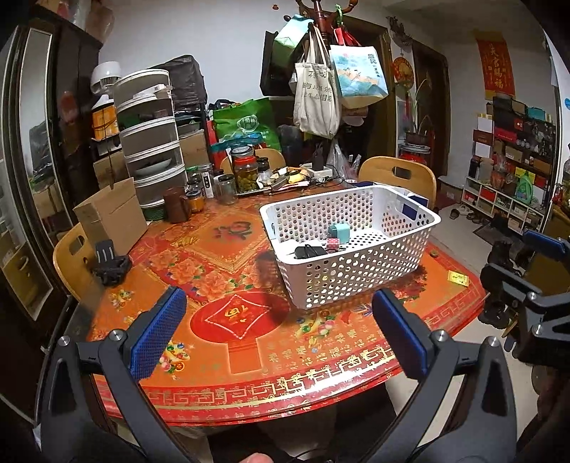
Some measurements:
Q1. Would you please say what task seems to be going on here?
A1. The gripper seems to be working with the small items in the white basket, perhaps to pick one up or put one in.

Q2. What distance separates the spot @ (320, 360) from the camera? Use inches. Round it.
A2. 11 in

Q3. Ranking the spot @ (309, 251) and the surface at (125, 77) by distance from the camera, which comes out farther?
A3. The surface at (125, 77)

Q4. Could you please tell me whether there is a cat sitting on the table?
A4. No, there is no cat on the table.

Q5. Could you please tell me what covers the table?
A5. The table has a shiny orange and red covering with a floral pattern.

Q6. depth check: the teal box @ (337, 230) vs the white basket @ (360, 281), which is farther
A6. The teal box

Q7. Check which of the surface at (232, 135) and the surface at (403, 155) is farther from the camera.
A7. The surface at (403, 155)

